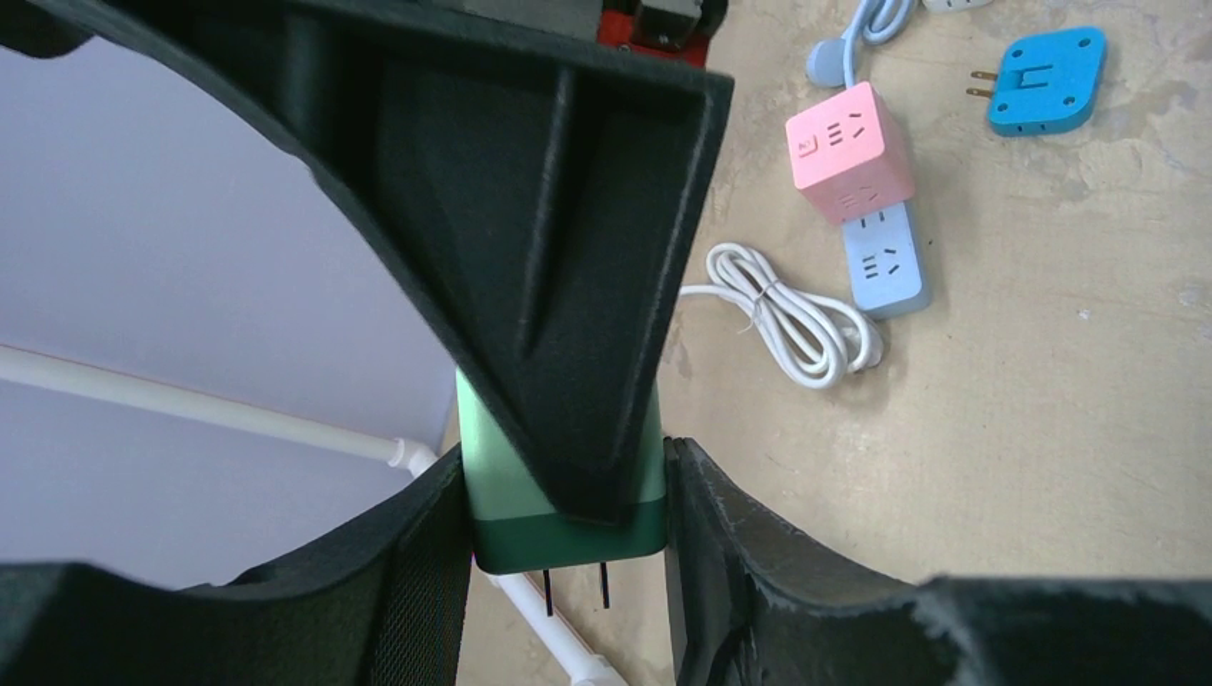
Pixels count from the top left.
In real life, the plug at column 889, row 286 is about 2.9in long.
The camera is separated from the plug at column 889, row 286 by 15.8in.
